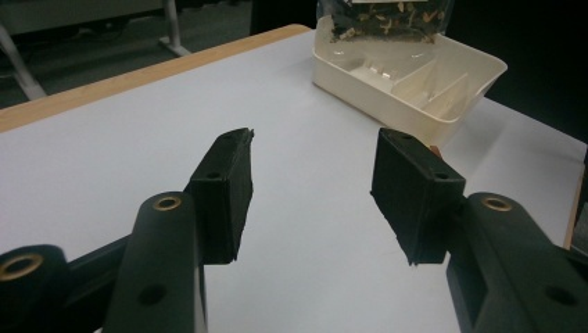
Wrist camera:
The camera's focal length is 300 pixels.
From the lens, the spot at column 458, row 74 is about 431 millimetres away.
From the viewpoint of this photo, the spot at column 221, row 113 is 391 millimetres away.
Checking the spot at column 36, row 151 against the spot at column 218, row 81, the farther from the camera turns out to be the spot at column 218, row 81.
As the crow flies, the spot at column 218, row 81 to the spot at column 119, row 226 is 261 millimetres.
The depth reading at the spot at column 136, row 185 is 293 millimetres.
